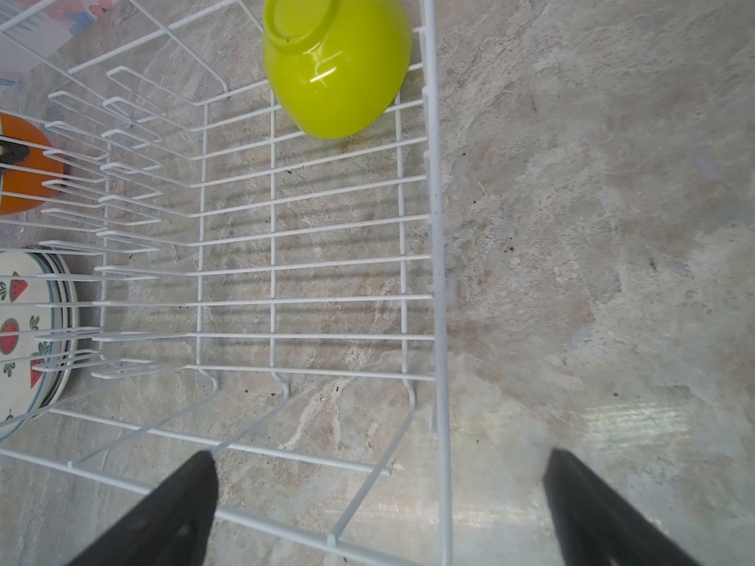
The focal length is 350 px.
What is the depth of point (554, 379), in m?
0.219
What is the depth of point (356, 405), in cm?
27.1
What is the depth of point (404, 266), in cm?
26.4
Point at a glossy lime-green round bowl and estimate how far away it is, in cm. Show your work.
Position in the image: (337, 30)
Opposite edges: (262, 49), (410, 49)
Apparent size = 410 - 262 = 148 px
Real size ≈ 9.9 cm
Distance from the camera = focal length * real size / apparent size = 350 * 9.9 / 148 = 23.4 cm
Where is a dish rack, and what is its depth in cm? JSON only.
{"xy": [250, 244], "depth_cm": 32.5}
